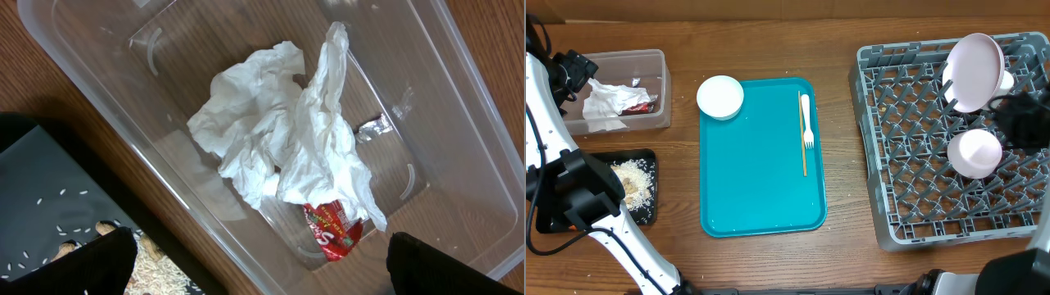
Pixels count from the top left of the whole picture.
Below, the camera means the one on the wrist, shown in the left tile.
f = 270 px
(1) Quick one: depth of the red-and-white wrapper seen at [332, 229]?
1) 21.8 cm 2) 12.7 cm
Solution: 1) 21.8 cm
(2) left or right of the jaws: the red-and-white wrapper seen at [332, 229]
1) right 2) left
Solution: 1) right
